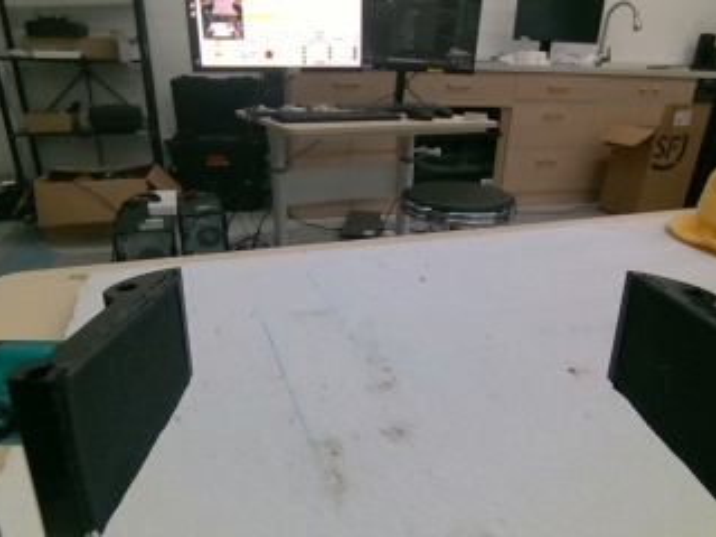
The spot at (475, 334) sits 34 cm from the camera.
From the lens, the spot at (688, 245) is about 53 cm away.
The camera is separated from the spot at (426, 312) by 37 cm.
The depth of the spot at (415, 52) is 190 cm.
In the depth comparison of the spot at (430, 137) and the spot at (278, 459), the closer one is the spot at (278, 459).
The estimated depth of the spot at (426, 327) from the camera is 35 cm.
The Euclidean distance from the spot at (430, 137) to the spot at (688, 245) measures 240 cm.
